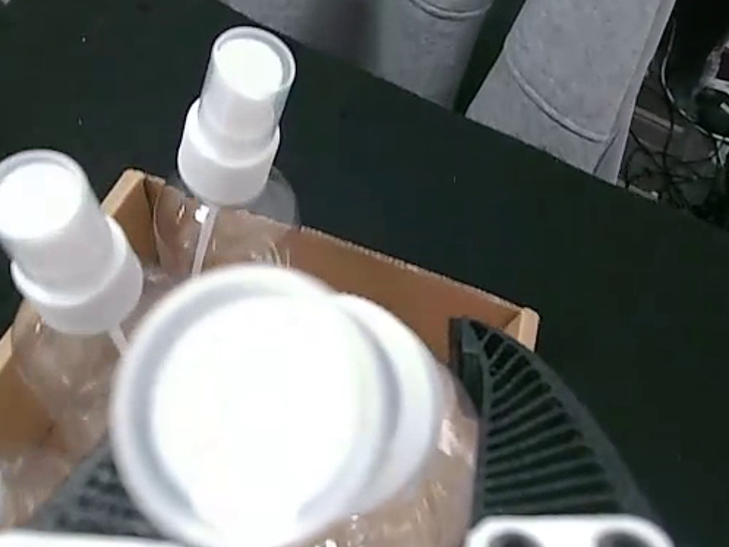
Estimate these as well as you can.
Question: Tell me the distance from the viewpoint to the spot at x=535, y=302. Use centimeters. Tell me briefly.
Answer: That's 29.0 centimetres.

Question: Compared to the spot at x=227, y=85, how much farther from the lens is the spot at x=398, y=133? Use centimeters. Tell me briefly.
Answer: 18.2 centimetres more distance.

Question: Give the depth of the spot at x=438, y=132 relative to the camera. Use centimeters. Tell me briefly.
Answer: Looks like 33.0 centimetres.

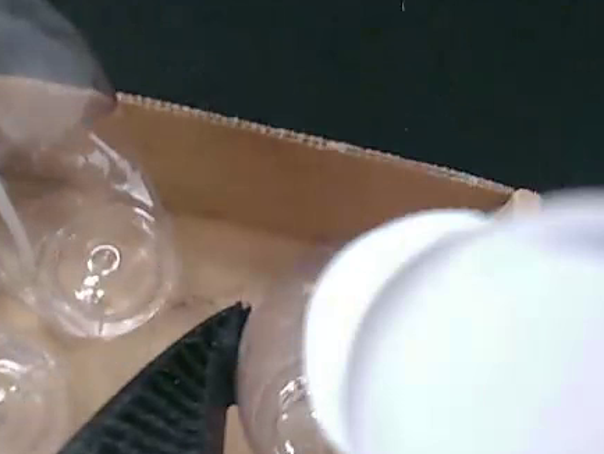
Question: Tell me the distance from the viewpoint to the spot at x=209, y=50. Use centimeters. Tell me briefly.
Answer: That's 21.6 centimetres.

Question: Compared to the spot at x=21, y=417, how much farther from the lens is the spot at x=386, y=149? Use centimeters. Tell me briefly.
Answer: 3.7 centimetres more distance.

Question: Give the depth of the spot at x=350, y=114 relative to the camera. Use centimeters. Tell me briefly.
Answer: Looks like 20.6 centimetres.

